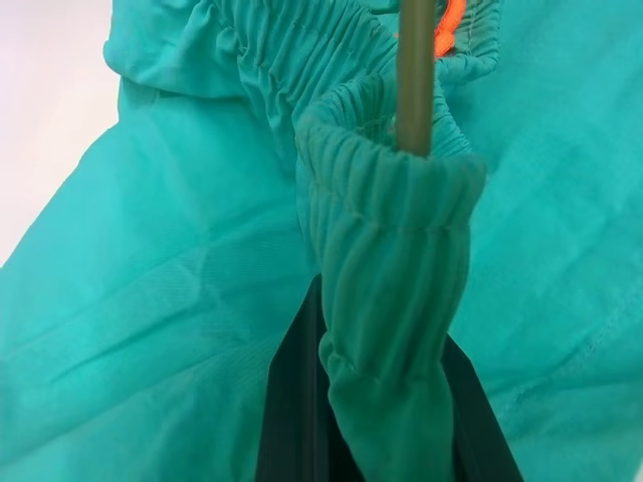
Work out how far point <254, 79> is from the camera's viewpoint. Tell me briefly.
Maybe 101 millimeters.
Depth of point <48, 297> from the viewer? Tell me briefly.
Estimated at 119 millimeters.
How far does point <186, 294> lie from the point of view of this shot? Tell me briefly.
About 107 millimeters from the camera.
